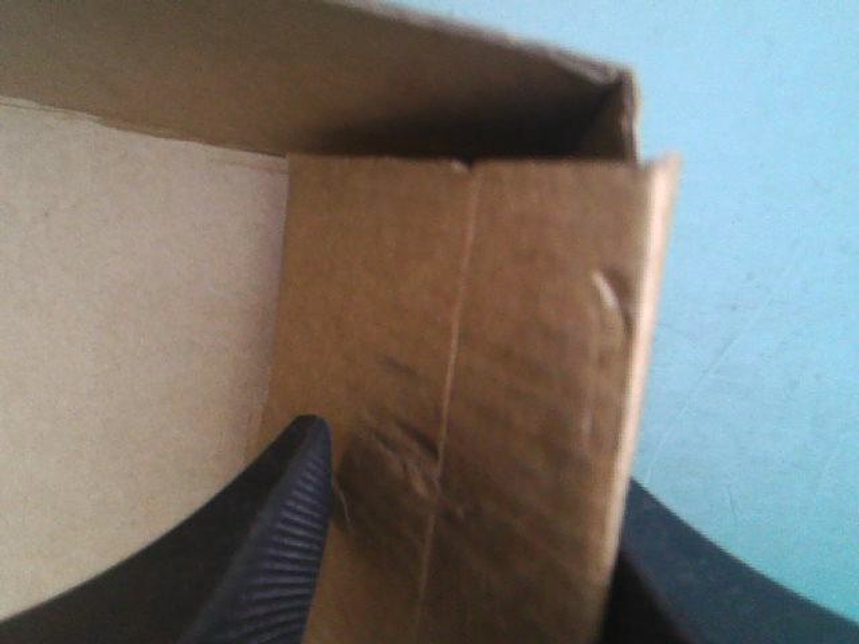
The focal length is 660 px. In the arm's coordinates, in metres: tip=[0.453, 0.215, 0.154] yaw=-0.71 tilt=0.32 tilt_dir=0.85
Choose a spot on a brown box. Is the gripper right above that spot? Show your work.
Brown box: pixel (478, 215)
Spot straight below the gripper: (435, 465)
Error right in the picture ≈ 0.005 m
Error up in the picture ≈ 0.044 m
Picture right, in the arm's axes = (cos(yaw), sin(yaw)) = (cos(-0.71), sin(-0.71)) = (0.758, -0.652)
Picture up, in the arm's axes = (-sin(yaw), cos(yaw)) = (0.652, 0.758)
Move = error right × picture right + error up × picture up = 0.005 × (0.758, -0.652) + 0.044 × (0.652, 0.758) = (0.032, 0.030) m
Goal = tip + move = (0.453, 0.215) + (0.032, 0.030) = (0.485, 0.245) m
Distance to move = √(0.032² + 0.030²) = 0.044 m
Lined up (within 0.02 m)? 0.044 ≥ 0.02, so no
